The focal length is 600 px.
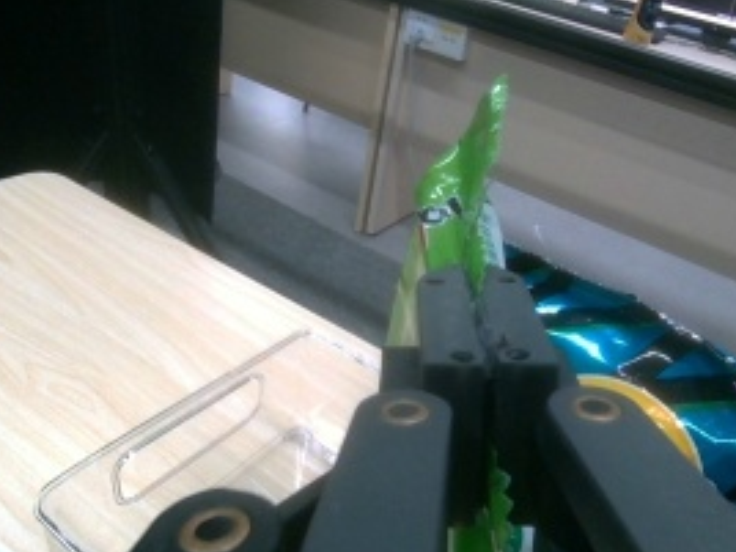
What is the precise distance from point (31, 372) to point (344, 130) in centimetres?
222.9

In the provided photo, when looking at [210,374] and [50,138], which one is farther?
[50,138]

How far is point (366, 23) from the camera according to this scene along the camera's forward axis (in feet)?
5.007

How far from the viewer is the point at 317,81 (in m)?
1.696

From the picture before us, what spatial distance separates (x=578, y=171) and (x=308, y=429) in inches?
47.44

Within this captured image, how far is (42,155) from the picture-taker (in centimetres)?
137.9

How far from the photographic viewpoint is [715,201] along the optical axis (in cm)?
125.0

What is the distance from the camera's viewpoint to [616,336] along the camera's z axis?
17.3 centimetres

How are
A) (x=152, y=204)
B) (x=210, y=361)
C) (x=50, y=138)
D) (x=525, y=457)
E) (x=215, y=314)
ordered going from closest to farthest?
(x=525, y=457)
(x=210, y=361)
(x=215, y=314)
(x=50, y=138)
(x=152, y=204)

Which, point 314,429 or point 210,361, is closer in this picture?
point 314,429

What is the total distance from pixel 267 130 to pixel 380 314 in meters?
1.172

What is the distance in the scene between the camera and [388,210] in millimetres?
1774

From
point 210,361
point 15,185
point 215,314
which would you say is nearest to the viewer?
point 210,361

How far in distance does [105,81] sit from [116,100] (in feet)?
0.148

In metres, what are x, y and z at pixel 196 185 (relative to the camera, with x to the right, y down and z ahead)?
(-0.408, -0.217, 1.467)

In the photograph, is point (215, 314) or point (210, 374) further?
point (215, 314)

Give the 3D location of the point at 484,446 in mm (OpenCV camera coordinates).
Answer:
(16, 23, 81)

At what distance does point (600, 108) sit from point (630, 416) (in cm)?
138.3

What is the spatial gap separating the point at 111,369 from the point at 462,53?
4.064 ft

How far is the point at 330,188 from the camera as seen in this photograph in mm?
2048

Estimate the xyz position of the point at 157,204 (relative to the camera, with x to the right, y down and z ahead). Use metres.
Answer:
(-0.538, -0.184, 1.583)

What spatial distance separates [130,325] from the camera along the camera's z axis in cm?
43.3

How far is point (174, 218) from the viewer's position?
58.82 inches
